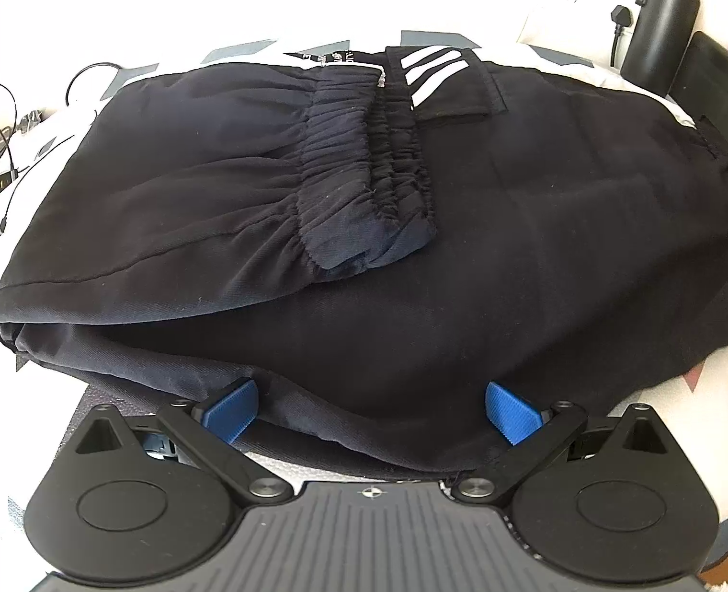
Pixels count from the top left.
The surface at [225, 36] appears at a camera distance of 0.39 meters.
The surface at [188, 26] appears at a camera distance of 0.36 meters.
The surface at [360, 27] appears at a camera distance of 0.39 meters.
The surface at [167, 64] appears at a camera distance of 0.39 meters.
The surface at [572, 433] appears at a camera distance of 0.08 meters.
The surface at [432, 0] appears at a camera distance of 0.35 meters.
